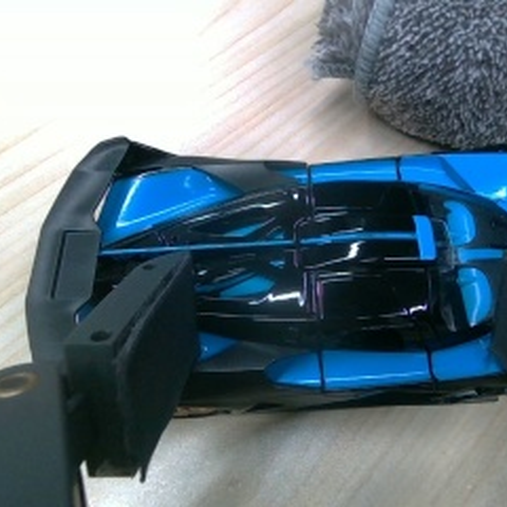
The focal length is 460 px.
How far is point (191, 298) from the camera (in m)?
0.087
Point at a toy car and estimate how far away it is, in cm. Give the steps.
Location: (347, 250)
Endpoints: (332, 406), (336, 163)
Span in pixels = √((336 − 332)² + (406 − 163)²) = 243 px
True span ≈ 6.3 cm
Depth = focal length × true span / span in pixels = 460 × 6.3 / 243 = 11.9 cm
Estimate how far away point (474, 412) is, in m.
0.121
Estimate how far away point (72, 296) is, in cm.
9.2
